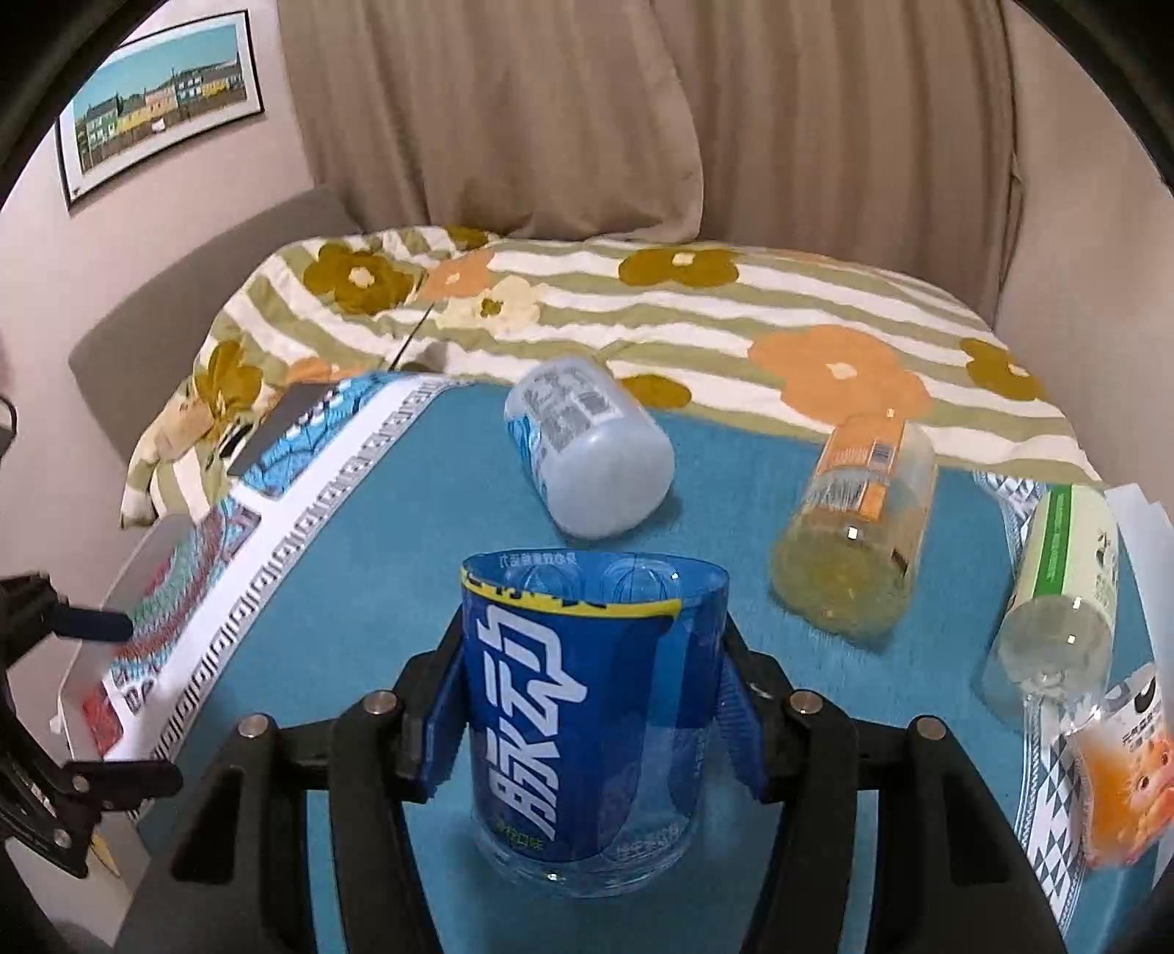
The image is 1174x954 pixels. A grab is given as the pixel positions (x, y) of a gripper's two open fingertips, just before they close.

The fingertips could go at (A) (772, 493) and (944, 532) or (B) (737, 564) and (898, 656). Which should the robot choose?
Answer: A

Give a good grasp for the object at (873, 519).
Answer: [[781, 486], [936, 556]]

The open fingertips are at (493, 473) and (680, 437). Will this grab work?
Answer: Yes

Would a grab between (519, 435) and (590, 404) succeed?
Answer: No

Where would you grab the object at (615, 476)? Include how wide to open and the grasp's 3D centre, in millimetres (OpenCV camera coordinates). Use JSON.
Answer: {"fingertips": [[497, 474], [659, 420]], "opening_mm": 82, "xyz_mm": [-4, -26, 212]}

